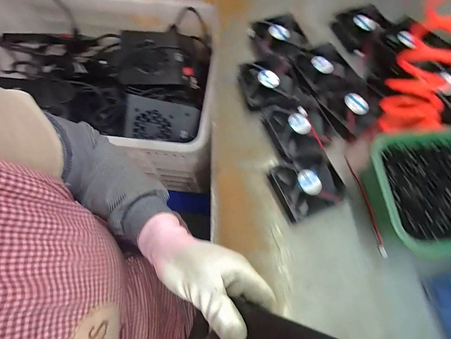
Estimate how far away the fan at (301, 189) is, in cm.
37.3
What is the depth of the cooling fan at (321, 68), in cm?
45.0
